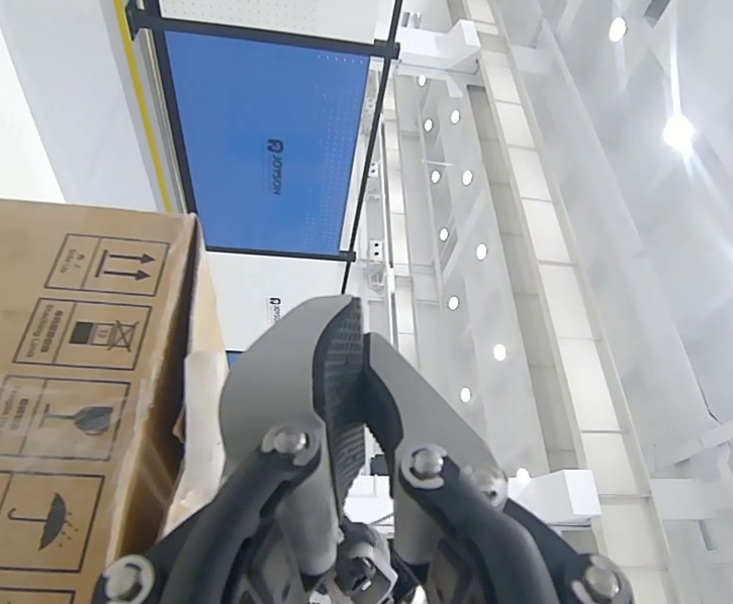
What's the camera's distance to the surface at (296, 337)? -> About 11.0 centimeters.
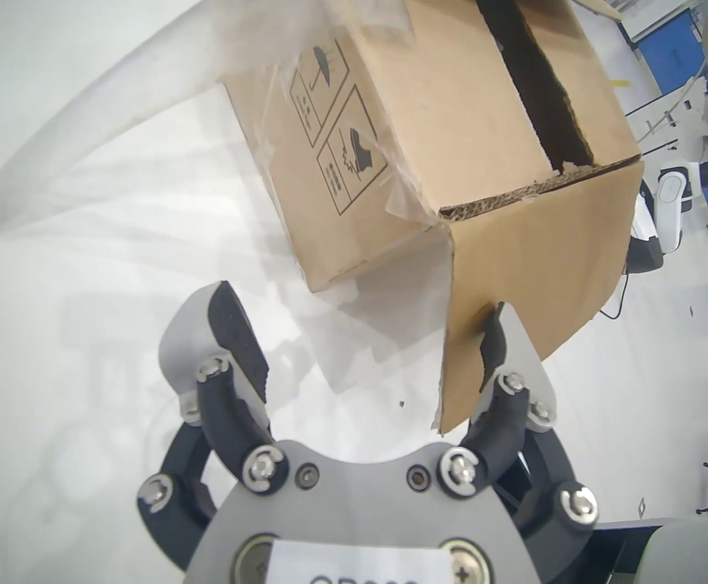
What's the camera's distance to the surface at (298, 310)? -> About 22.7 centimeters.
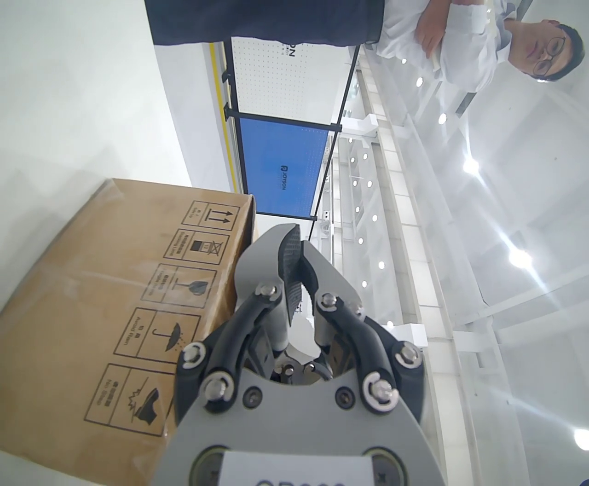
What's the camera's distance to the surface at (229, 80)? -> About 196.1 centimeters.
